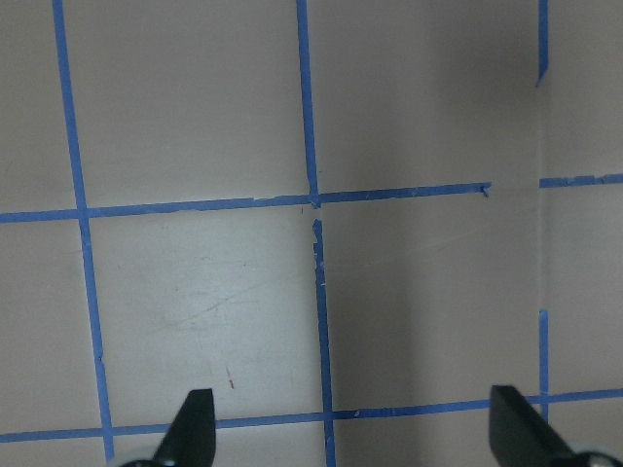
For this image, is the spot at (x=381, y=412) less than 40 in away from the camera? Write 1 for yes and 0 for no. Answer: 1
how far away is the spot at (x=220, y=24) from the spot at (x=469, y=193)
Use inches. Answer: 12.0
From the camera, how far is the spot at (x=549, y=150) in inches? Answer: 18.5
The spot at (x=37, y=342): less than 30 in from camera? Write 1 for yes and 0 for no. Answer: 1
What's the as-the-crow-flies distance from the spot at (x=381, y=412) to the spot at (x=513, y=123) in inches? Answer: 13.3
